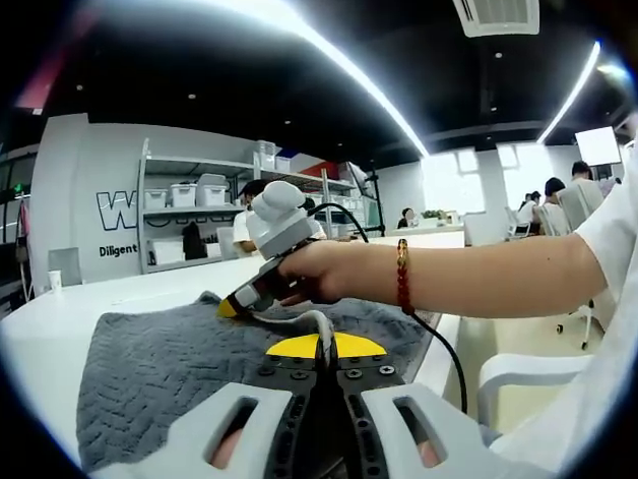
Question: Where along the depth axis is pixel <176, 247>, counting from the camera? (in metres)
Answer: 2.00 m.

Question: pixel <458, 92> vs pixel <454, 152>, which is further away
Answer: The farther one is pixel <454, 152>.

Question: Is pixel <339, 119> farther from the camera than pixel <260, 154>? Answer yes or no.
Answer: Yes.

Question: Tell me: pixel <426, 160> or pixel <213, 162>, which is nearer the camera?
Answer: pixel <213, 162>

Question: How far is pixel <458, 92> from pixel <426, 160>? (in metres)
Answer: Somewhere around 2.71 m.

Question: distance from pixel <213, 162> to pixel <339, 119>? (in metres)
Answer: 2.26 m or so.

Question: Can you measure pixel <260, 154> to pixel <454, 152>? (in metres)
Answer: roughly 4.91 m

